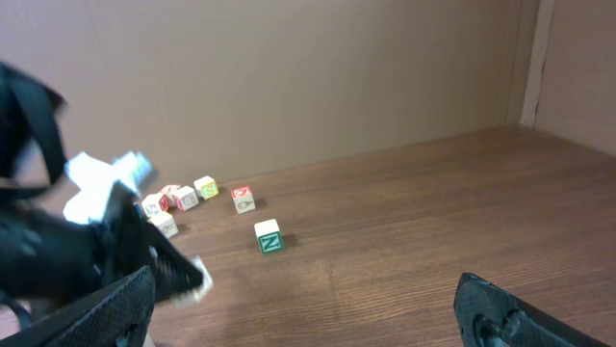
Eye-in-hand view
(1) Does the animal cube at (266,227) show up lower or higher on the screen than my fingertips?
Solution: In the photo, the animal cube at (266,227) appears higher than the fingertips.
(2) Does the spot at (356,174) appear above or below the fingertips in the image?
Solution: The spot at (356,174) appears above the fingertips in the image.
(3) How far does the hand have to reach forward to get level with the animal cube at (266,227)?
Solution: Still 0.270 m.
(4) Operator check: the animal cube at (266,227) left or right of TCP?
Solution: Left for the animal cube at (266,227).
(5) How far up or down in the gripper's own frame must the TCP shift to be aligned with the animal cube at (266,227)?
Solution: It's 0.164 m down in the gripper's frame.
